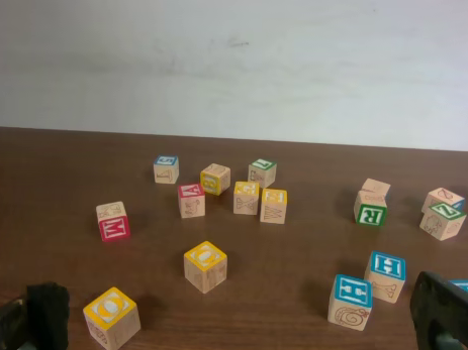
I'm curious how wide the cube at pixel (111, 314) is. Roughly 1.6 inches
